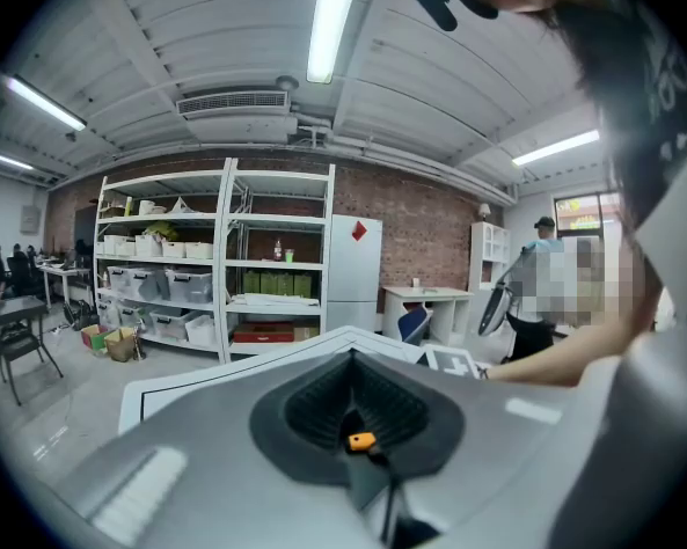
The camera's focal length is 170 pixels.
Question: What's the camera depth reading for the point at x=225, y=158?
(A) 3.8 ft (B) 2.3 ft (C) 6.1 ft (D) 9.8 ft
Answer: (C)

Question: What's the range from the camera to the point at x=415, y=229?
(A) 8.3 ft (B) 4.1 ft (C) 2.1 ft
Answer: (A)

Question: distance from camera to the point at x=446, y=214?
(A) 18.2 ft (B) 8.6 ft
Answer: (B)

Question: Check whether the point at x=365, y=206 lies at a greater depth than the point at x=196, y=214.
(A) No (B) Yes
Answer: (B)

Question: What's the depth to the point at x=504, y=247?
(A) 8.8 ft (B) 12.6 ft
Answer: (A)

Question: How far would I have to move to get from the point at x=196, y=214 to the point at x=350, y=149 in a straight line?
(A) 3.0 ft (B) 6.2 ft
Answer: (B)

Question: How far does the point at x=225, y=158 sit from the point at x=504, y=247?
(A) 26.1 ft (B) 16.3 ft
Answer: (B)

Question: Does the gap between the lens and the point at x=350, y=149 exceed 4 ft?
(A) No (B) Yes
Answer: (B)

